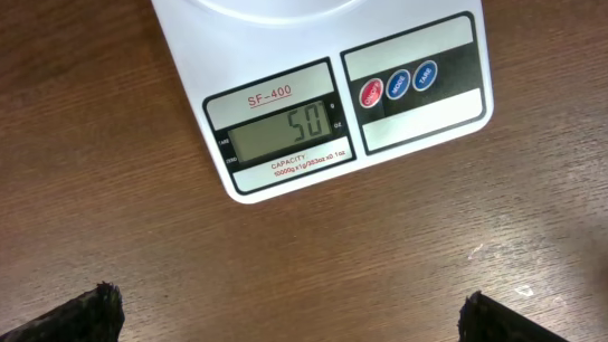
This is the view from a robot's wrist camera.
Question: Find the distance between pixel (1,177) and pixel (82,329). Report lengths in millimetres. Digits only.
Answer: 186

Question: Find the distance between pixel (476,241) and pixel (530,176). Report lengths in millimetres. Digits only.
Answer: 51

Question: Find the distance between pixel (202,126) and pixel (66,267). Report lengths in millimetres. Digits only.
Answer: 129

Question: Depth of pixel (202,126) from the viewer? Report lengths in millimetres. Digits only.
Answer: 187

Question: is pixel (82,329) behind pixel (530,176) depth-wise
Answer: No

